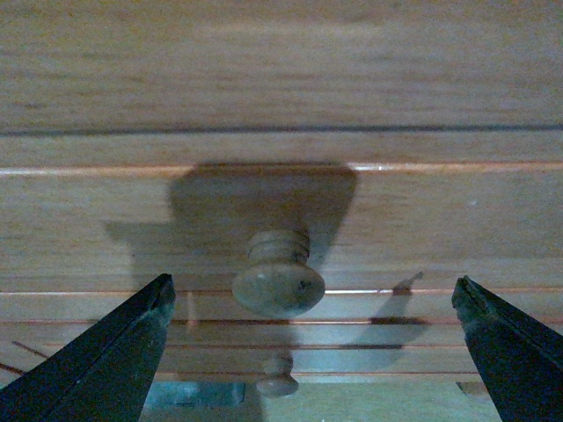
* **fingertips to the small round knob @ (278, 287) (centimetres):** 2.1
